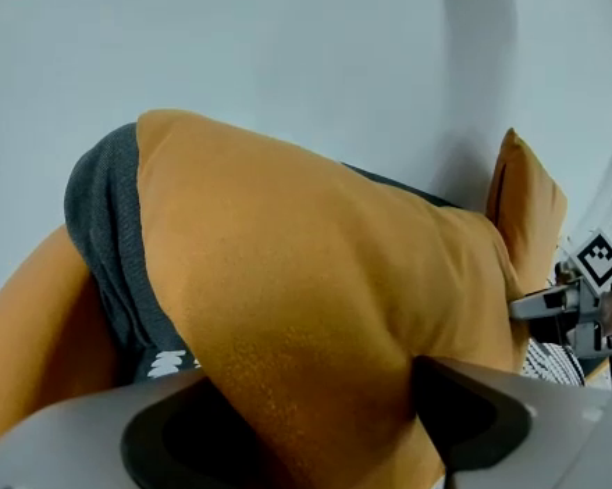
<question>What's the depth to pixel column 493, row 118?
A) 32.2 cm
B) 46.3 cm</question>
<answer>A</answer>
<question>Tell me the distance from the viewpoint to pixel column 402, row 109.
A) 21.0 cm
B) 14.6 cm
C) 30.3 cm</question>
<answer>C</answer>
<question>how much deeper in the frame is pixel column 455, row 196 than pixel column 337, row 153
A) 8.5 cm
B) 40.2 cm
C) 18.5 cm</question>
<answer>A</answer>
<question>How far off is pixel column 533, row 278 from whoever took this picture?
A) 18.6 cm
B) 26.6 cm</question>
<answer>B</answer>
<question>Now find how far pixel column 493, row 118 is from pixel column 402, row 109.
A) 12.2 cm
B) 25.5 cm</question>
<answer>B</answer>
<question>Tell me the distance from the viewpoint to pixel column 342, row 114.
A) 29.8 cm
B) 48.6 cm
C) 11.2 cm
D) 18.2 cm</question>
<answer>A</answer>
